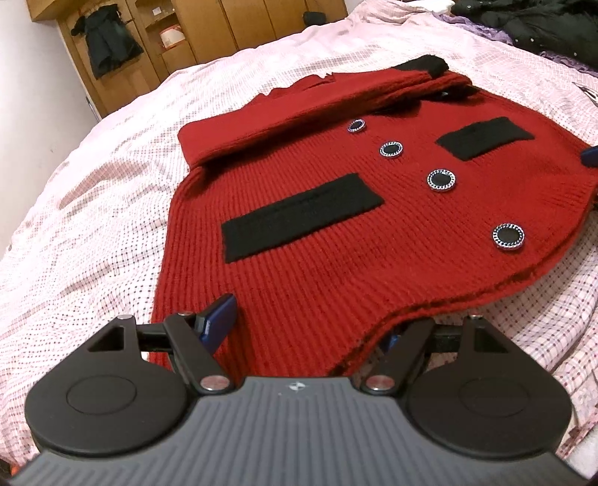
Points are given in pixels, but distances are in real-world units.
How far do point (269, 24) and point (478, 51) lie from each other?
2.417m

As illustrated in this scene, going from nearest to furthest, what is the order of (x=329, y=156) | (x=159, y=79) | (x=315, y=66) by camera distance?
1. (x=329, y=156)
2. (x=315, y=66)
3. (x=159, y=79)

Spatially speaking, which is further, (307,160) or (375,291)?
(307,160)

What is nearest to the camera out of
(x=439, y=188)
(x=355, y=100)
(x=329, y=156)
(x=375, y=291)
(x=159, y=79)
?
(x=375, y=291)

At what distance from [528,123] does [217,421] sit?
0.363 meters

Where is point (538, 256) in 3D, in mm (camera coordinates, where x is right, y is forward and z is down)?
(133, 114, 11)

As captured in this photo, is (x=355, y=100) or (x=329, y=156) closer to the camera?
(x=329, y=156)

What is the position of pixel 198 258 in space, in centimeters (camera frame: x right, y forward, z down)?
(-7.4, 19.1, 1.5)

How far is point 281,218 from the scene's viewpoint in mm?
205

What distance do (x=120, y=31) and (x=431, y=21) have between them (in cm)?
312.9

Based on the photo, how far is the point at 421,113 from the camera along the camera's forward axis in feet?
0.924

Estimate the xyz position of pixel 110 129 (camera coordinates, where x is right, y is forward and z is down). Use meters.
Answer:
(-0.700, 0.796, -0.397)

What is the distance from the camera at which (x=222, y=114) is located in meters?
0.379

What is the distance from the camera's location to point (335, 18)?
2163mm

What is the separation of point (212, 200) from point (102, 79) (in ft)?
11.817

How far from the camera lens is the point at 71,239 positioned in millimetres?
322

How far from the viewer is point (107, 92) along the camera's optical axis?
2440 mm

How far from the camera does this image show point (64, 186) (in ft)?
1.739

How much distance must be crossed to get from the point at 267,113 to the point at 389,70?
0.230 meters

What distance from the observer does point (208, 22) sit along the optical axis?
6.317ft

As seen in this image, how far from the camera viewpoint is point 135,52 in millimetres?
2224

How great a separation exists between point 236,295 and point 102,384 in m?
0.114
